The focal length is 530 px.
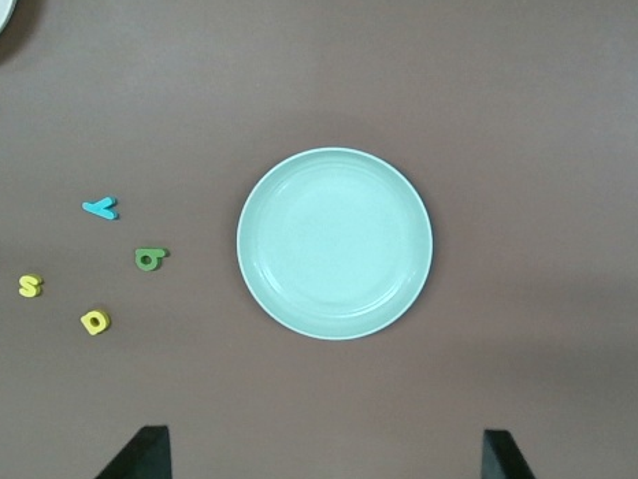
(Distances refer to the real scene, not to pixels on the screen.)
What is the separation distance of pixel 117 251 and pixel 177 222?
0.076m

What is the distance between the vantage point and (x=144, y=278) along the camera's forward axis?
597 millimetres

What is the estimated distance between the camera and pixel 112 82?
56.2cm

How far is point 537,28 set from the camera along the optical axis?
0.497 metres

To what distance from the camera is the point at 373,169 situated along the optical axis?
1.731 ft

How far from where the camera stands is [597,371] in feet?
1.794

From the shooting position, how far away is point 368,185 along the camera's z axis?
1.766ft

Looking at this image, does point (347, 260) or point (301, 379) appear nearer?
point (347, 260)

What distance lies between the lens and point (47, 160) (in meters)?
0.587

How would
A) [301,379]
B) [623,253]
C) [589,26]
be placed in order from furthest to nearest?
[301,379], [623,253], [589,26]

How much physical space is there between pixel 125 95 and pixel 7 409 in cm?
39.6

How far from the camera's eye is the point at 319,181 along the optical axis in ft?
1.786

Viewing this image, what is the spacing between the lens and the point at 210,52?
1.783ft

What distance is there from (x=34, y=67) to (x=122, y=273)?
22.8 centimetres

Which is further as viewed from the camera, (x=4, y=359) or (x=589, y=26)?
(x=4, y=359)

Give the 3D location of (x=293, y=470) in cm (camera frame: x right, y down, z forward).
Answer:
(-2.9, 26.9, 61.5)

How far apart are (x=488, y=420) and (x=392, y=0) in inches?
17.89

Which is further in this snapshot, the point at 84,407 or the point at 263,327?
the point at 84,407

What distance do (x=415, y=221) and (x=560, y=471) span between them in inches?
13.21

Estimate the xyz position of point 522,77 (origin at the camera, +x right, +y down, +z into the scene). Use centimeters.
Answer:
(20.0, -16.0, 50.7)

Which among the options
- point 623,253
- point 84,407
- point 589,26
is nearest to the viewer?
point 589,26

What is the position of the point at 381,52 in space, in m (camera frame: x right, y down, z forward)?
(0.062, -0.184, 0.521)

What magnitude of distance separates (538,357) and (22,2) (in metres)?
0.649
